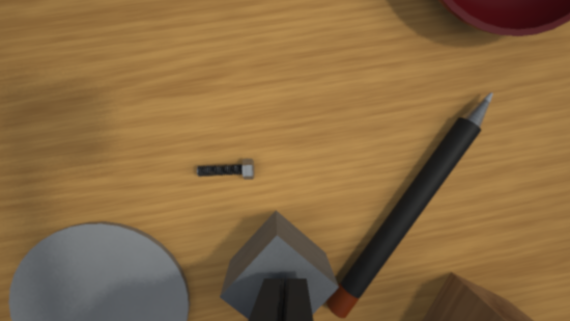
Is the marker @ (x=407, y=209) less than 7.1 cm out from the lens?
No.
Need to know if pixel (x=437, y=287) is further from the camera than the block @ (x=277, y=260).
Yes.
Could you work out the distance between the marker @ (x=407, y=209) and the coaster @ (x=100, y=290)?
About 16.4 cm, straight-line.
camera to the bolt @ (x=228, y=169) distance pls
About 16.8 cm from the camera.
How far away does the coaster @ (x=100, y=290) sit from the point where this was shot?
It's roughly 17.7 cm from the lens.
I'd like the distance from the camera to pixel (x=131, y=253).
I'd say 17.5 cm.
